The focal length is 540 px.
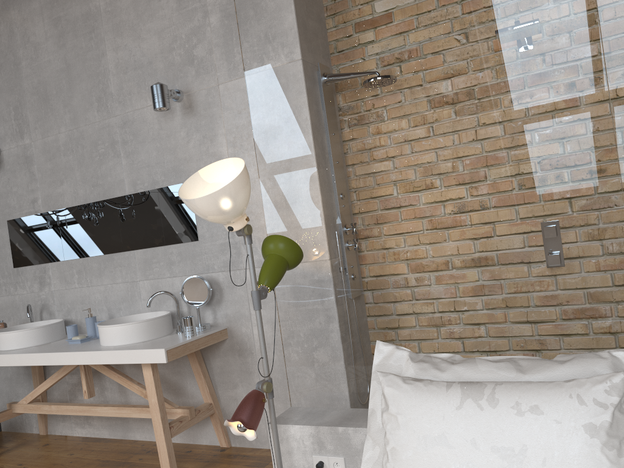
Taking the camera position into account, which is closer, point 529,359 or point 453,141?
point 529,359

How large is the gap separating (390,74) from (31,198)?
314 cm

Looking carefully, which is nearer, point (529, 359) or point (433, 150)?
point (529, 359)

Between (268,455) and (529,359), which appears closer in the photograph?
(529,359)

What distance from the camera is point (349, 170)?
7.39 feet

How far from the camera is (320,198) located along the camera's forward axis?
2.32 meters

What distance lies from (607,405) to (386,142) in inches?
47.6

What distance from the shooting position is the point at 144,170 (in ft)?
11.8

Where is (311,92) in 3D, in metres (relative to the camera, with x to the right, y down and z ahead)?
(0.00, -0.60, 2.31)

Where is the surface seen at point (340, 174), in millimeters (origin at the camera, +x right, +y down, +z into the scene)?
(119, -250, 2272)

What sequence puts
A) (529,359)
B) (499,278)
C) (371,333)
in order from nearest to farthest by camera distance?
(529,359)
(499,278)
(371,333)

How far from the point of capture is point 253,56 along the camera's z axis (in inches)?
95.4

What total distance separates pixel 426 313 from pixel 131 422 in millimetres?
2579

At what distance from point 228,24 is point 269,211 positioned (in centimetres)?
142

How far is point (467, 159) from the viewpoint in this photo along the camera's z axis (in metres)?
2.04

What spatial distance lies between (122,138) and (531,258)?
2780 millimetres

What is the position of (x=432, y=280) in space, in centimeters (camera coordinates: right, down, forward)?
(48, 18, 213)

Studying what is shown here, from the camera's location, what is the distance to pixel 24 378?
428cm

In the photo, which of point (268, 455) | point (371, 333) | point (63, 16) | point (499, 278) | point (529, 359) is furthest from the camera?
point (63, 16)

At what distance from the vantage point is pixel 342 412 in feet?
7.47

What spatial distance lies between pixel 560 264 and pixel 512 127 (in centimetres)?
52

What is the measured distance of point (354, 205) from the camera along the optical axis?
2.25 metres

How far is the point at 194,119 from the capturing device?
337 cm
